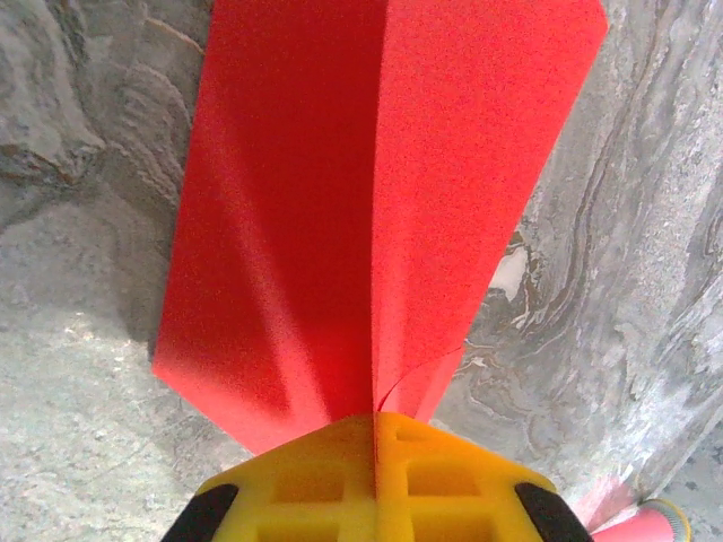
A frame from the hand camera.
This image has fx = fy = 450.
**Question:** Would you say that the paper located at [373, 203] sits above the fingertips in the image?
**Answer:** Yes

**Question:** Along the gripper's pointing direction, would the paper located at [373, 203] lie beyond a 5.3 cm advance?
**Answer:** No

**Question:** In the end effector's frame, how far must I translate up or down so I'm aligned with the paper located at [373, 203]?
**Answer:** Up: 4.3 cm

